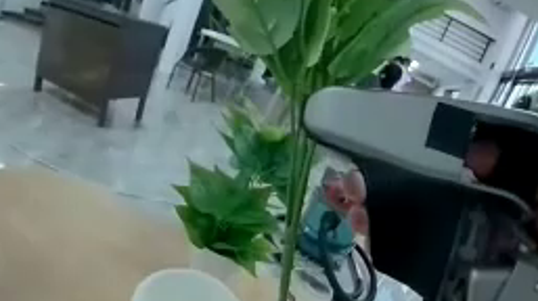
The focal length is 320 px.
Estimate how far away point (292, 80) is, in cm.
15.2
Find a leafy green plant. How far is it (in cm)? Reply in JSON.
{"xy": [225, 218], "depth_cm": 46.7}
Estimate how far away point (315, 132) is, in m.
0.143
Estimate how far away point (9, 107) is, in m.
1.772
